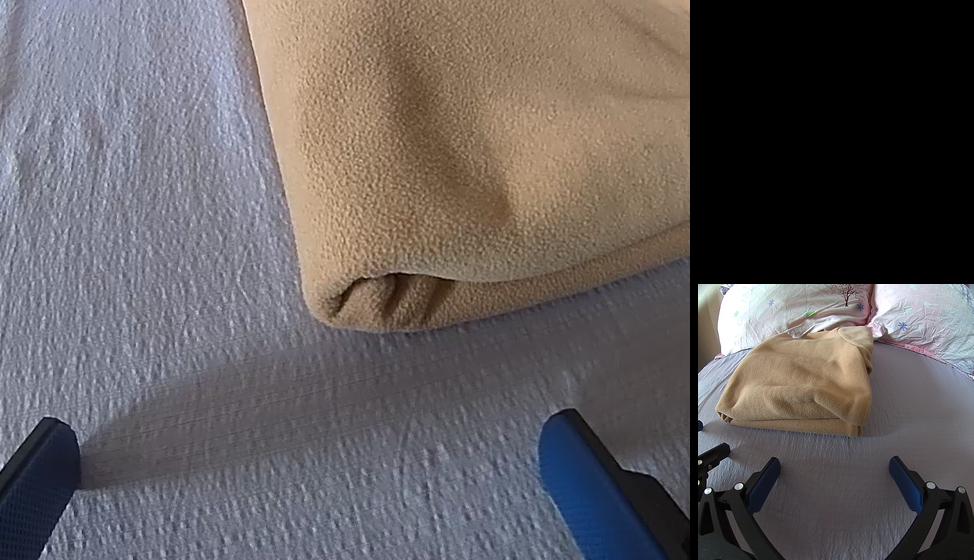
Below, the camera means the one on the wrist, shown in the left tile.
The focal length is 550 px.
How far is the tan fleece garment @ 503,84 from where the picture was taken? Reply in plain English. 12.9 cm.
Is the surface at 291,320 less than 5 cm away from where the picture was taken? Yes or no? no
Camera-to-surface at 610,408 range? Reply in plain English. 12.2 cm.
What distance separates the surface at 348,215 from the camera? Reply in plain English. Looks like 11.1 cm.
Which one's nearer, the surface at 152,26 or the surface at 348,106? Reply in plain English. The surface at 348,106 is closer.
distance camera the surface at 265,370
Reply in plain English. Looks like 12.3 cm.
